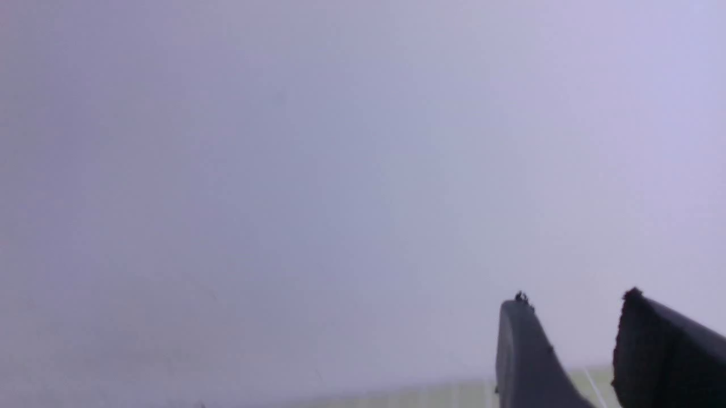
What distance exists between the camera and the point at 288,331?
0.564m

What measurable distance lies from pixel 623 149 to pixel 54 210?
55.4cm

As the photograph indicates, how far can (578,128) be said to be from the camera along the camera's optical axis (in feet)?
1.559

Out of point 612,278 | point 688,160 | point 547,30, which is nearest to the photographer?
point 547,30

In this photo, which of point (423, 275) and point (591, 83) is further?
point (423, 275)

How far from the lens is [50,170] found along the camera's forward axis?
498mm

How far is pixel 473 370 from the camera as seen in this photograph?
1.903 feet

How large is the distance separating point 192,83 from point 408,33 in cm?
19.7

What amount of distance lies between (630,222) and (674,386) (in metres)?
0.465

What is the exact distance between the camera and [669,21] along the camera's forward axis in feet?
1.439

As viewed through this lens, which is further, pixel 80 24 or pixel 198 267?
pixel 198 267

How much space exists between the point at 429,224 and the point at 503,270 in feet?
0.306

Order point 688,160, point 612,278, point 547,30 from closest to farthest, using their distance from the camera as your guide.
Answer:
1. point 547,30
2. point 688,160
3. point 612,278

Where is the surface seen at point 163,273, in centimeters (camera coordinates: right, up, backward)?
(-21.9, -6.3, -53.9)

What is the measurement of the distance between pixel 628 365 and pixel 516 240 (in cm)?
42.1

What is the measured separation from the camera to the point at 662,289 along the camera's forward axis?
541 mm

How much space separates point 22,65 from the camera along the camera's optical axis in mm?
461

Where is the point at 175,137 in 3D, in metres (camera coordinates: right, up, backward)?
(-0.185, 0.071, -0.483)

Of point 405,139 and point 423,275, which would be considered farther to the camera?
point 423,275

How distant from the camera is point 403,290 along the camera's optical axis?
0.543 meters

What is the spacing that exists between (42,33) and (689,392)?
532 mm

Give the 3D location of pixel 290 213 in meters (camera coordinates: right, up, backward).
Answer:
(-0.083, 0.000, -0.510)

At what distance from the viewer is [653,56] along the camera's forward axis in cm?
45.1
